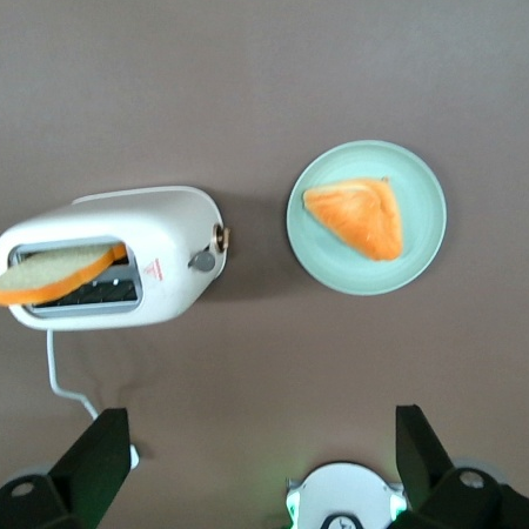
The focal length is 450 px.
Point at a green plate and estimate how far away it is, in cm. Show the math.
Location: (328, 259)
Edge pixels: (287, 217), (446, 217)
Size in the image = 446 - 287 = 159 px
Actual size ≈ 20.1 cm
Distance from the camera = focal length * actual size / size in the image = 450 * 20.1 / 159 = 56.9 cm
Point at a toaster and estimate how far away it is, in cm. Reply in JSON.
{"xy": [171, 232], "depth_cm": 47.2}
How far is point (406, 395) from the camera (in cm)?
66.4
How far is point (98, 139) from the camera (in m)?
0.610
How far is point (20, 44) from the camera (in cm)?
58.6
